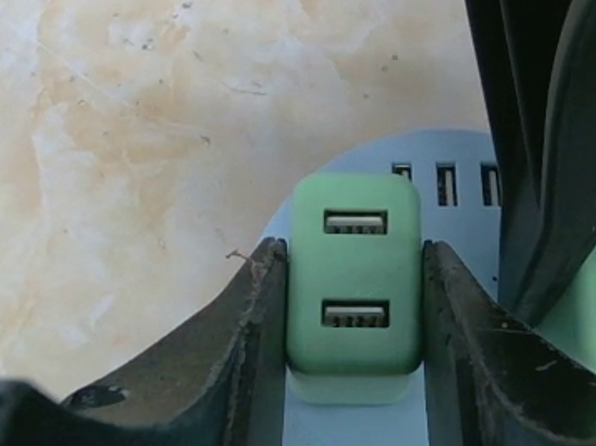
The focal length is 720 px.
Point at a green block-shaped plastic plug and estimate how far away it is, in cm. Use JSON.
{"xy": [353, 279], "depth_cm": 13.3}
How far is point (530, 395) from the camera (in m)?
0.07
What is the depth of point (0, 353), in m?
0.20
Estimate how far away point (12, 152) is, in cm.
22.8
